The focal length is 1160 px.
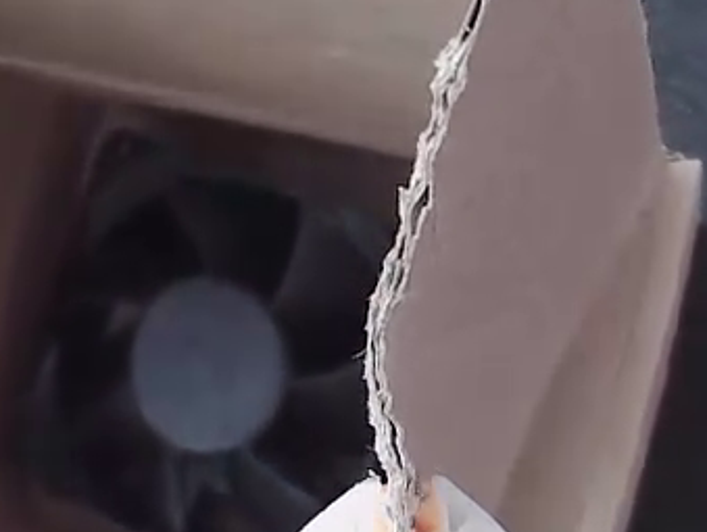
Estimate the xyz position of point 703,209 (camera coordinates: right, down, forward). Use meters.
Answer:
(0.085, -0.014, 0.269)

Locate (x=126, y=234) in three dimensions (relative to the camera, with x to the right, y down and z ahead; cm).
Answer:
(-6.0, -0.9, 29.8)

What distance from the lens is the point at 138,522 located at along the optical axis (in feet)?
0.98

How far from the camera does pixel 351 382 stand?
274 mm

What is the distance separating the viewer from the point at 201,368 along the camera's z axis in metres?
0.28

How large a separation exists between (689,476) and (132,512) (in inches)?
5.72

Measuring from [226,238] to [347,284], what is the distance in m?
0.03

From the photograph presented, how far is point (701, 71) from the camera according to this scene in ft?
0.89

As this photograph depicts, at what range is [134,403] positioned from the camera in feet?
0.96

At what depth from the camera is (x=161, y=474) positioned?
29.4cm

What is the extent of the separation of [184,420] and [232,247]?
45 mm

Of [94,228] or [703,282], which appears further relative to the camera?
[94,228]

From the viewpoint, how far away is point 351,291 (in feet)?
0.90

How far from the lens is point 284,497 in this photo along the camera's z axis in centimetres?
28.3

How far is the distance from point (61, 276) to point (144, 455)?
0.179ft

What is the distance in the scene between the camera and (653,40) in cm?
27.7

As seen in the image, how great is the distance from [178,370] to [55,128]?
0.236ft

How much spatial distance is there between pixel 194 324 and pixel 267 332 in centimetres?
2.0

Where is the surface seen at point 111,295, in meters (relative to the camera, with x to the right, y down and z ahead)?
(-0.064, 0.007, 0.298)
